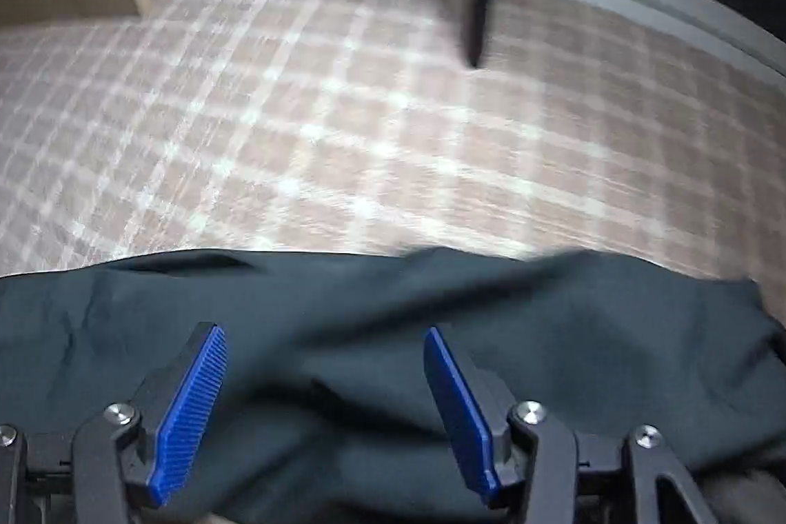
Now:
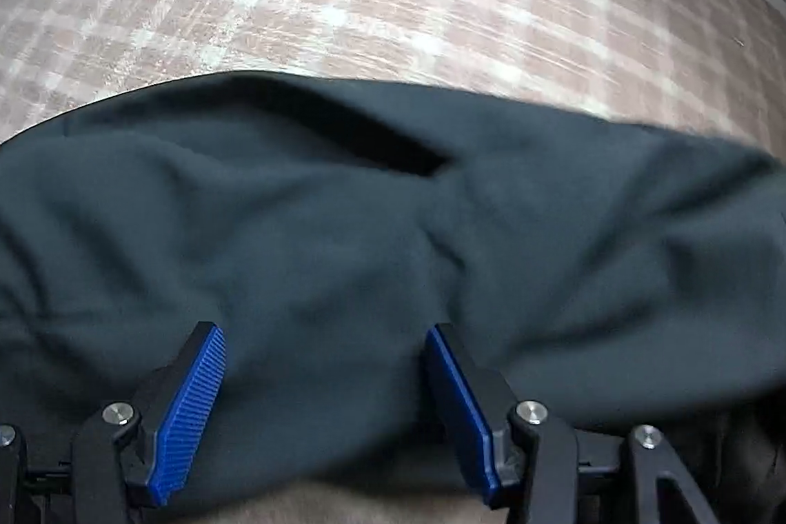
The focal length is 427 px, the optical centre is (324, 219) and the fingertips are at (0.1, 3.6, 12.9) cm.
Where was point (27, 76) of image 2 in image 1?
[56, 219]
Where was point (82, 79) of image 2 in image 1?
[101, 232]
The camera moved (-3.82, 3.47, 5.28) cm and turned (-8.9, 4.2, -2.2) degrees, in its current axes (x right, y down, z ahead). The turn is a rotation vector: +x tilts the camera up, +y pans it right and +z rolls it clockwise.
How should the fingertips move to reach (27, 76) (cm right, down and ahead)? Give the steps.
Match in image 1: (56, 219)
Lens distortion: too large to triangulate
Depth: about 18.6 cm
Right of the camera: about -16.6 cm
Down from the camera: about -8.0 cm
Offset = (right, down, depth) - fingertips = (-16.6, -8.0, 18.6) - (0.1, 3.6, 12.9) = (-16.7, -11.6, 5.7) cm
Between the fingers? no
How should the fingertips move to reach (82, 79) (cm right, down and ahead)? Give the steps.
Match in image 1: (101, 232)
Lens distortion: too large to triangulate
Depth: about 18.0 cm
Right of the camera: about -12.1 cm
Down from the camera: about -7.0 cm
Offset = (right, down, depth) - fingertips = (-12.1, -7.0, 18.0) - (0.1, 3.6, 12.9) = (-12.2, -10.6, 5.1) cm
Between the fingers? no
